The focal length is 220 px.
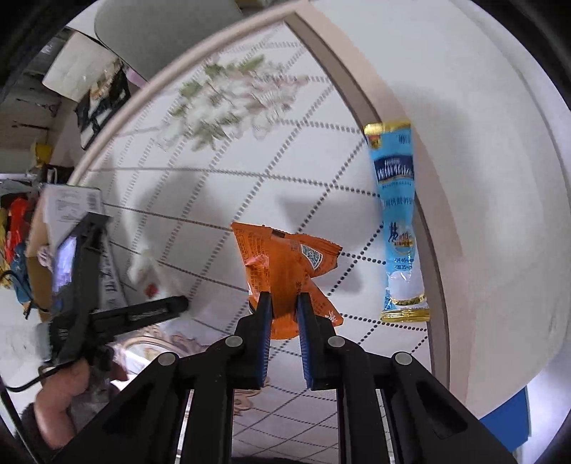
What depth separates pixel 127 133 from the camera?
0.251 m

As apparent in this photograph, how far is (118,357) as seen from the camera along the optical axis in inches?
12.62

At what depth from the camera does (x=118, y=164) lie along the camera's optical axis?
0.852 feet

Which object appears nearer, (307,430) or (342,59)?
(342,59)

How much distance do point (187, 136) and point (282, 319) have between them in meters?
0.232

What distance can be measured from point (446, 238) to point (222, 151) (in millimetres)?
246

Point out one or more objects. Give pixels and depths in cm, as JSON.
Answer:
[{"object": "orange snack packet", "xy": [289, 271], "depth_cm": 12.2}, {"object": "long blue sachet", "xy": [398, 221], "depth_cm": 16.5}, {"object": "blurred pack", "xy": [150, 278], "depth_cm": 25.9}]

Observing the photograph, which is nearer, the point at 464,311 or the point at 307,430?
the point at 464,311

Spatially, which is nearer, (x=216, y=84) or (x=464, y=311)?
(x=464, y=311)

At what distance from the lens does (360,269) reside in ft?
0.643

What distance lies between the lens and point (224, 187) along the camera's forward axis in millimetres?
220

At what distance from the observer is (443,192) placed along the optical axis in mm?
167

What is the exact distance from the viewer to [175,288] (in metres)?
0.249

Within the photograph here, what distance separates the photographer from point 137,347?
0.961 feet

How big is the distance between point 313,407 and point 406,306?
180mm

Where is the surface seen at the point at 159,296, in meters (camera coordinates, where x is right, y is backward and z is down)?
(-0.168, -0.259, 0.073)

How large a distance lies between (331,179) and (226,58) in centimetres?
21.6

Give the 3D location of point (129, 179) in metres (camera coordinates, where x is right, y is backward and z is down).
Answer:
(-0.226, -0.254, -0.091)
